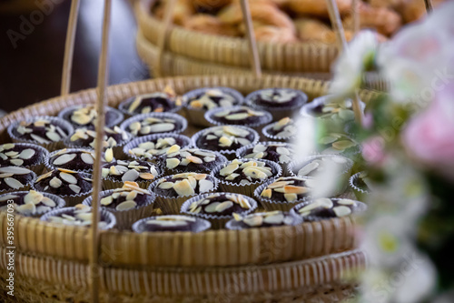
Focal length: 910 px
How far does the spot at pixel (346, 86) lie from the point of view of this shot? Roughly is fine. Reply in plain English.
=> In camera coordinates, the spot at pixel (346, 86) has a depth of 0.47 meters.
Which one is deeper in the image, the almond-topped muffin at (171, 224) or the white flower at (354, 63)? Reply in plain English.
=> Comparing the white flower at (354, 63) with the almond-topped muffin at (171, 224), the object at greater depth is the almond-topped muffin.
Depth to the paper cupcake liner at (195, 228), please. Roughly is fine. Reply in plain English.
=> The depth of the paper cupcake liner at (195, 228) is 0.68 meters.
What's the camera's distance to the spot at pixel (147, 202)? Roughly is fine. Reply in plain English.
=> From where the picture was taken, the spot at pixel (147, 202) is about 0.75 meters away.
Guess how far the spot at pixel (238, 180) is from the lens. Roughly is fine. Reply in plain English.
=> The distance from the camera to the spot at pixel (238, 180) is 0.81 meters.
